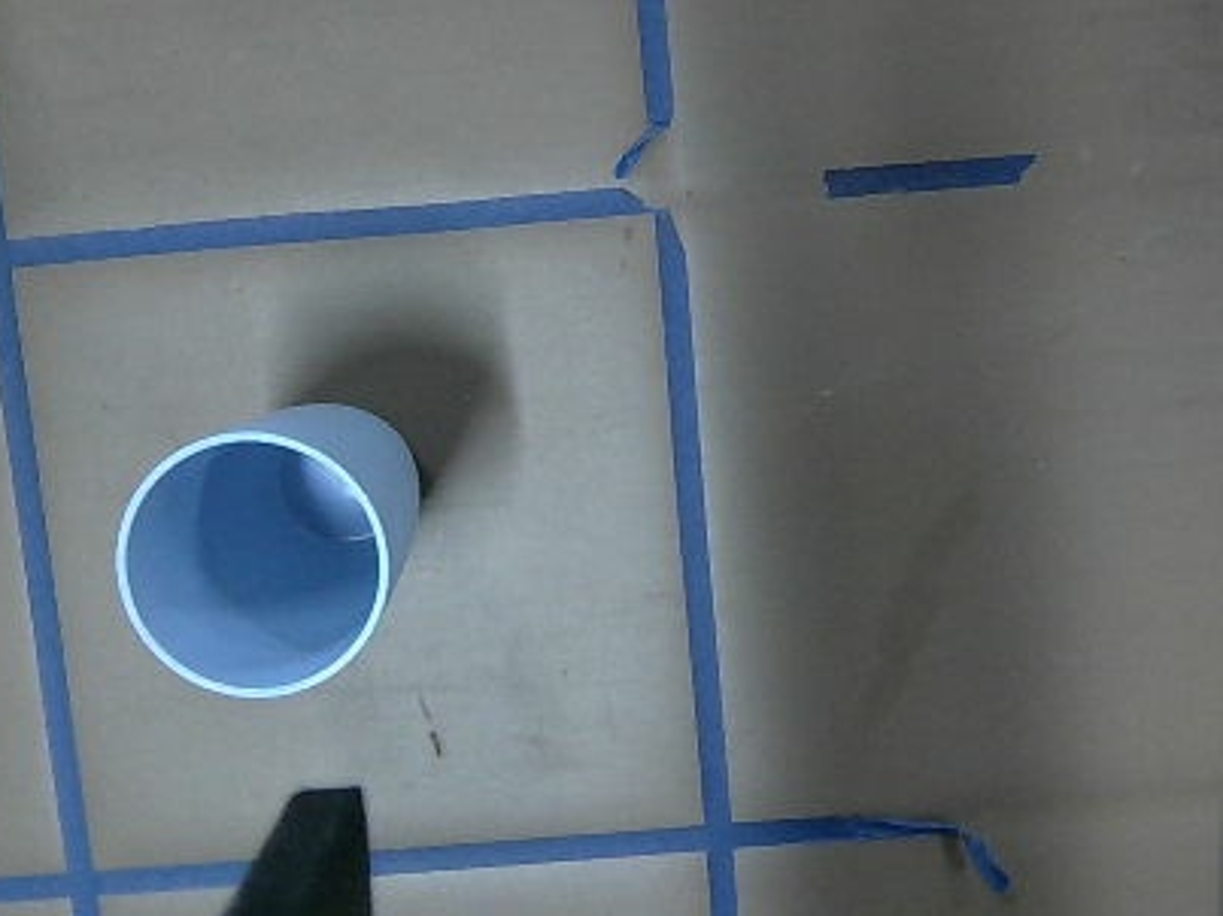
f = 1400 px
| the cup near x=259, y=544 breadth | 3.6 in |
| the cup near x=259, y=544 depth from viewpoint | 19.1 in |
